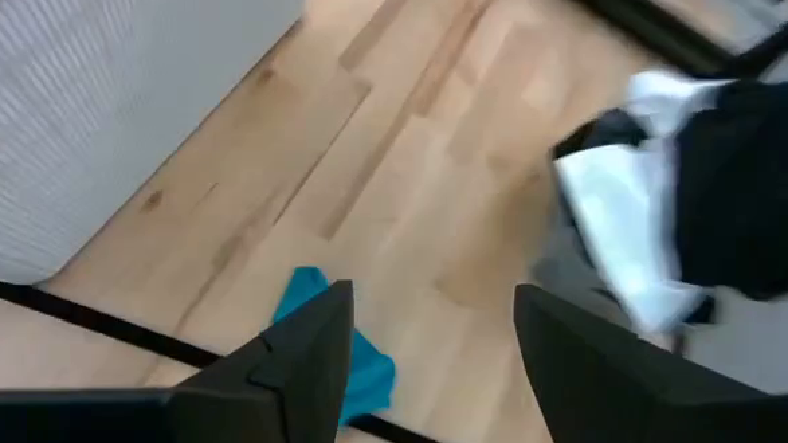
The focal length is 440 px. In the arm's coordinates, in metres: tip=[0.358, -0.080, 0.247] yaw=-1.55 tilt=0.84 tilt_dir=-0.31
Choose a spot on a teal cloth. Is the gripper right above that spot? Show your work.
Teal cloth: at (364, 373)
Spot straight below the gripper: (299, 379)
Offset right in the image: about 0.044 m
Offset up in the image: about 0.005 m
Image right, in the arm's axes = (cos(yaw), sin(yaw)) = (cos(-1.55), sin(-1.55)) = (0.021, -1.000)
Image up, in the arm's axes = (-sin(yaw), cos(yaw)) = (1.000, 0.021)
Move = offset right * image right + offset up * image up = 0.044 * (0.021, -1.000) + 0.005 * (1.000, 0.021) = (0.006, -0.044) m
Goal = tip + move = (0.358, -0.080) + (0.006, -0.044) = (0.364, -0.124) m
Length of the move = sqrt(0.006^2 + (-0.044)^2) = 0.044 m
Lined up (within 0.02 m)? 0.044 >= 0.02, so no
